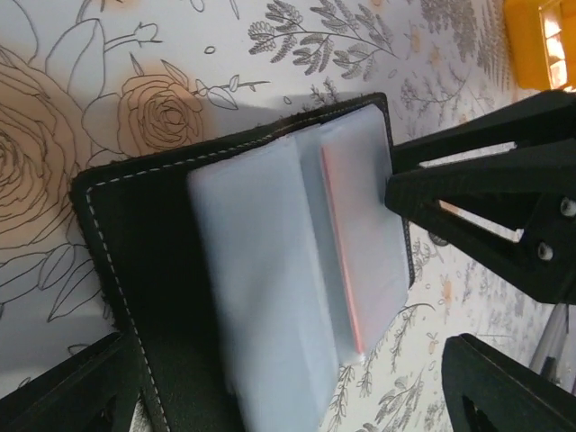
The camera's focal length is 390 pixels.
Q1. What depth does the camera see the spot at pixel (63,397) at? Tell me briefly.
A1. That's 63 millimetres.

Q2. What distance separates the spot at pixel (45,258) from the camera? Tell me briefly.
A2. That's 84 millimetres.

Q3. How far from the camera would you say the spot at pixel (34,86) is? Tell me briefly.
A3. I'd estimate 82 millimetres.

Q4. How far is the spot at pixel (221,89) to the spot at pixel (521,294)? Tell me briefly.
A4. My estimate is 464 millimetres.

